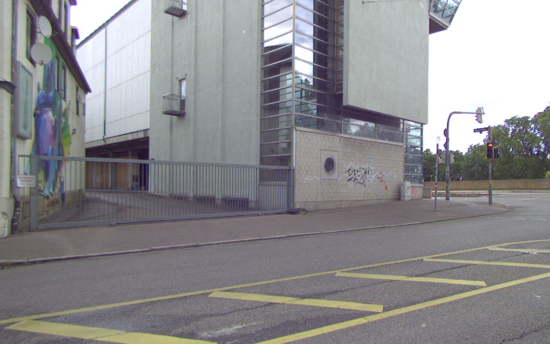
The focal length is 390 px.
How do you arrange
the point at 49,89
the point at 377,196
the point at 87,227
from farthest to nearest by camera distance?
the point at 377,196 > the point at 49,89 > the point at 87,227

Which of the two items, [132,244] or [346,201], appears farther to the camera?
[346,201]

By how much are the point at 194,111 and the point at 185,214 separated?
11165mm

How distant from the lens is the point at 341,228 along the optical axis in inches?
467

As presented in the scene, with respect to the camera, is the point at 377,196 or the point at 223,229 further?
the point at 377,196

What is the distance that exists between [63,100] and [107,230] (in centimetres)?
1054

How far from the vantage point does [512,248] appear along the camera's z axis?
25.3 ft

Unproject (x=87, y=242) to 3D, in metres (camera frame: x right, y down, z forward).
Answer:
(-4.32, 1.55, 9.24)

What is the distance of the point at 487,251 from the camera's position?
741 cm

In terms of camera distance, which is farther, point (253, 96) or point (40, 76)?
point (253, 96)

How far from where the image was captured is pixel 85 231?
10.4 m

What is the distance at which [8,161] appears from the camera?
10372 millimetres

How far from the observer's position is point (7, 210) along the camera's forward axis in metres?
10.1

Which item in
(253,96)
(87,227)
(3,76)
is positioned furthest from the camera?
(253,96)

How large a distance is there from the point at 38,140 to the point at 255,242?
9.15 m

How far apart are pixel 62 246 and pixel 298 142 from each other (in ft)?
36.7

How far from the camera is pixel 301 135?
18.0 m

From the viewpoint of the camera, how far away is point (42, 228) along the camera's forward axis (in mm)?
10838

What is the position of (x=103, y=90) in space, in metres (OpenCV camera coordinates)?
(-16.73, -7.61, 39.30)

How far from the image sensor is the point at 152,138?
2754 cm

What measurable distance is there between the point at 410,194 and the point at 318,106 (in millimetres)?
9136

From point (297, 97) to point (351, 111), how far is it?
4.21m

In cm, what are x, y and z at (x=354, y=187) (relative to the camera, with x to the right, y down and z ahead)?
(423, 80, 2061)
